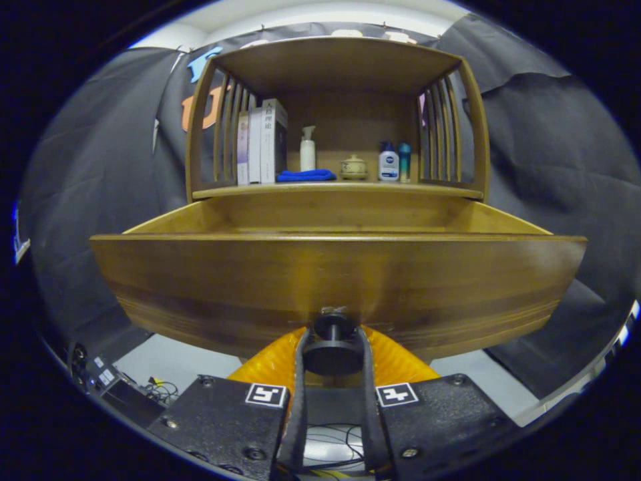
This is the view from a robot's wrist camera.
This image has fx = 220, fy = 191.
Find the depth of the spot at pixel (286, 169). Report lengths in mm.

I'd say 628 mm.

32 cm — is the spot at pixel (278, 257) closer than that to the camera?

yes

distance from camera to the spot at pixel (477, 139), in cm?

The camera is 27.9 cm from the spot at pixel (477, 139).

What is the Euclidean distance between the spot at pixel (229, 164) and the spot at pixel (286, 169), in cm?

Around 19.4 cm, point to point.

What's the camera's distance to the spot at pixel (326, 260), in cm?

That's 13.0 cm.

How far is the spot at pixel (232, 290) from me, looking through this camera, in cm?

Looks like 14.1 cm.

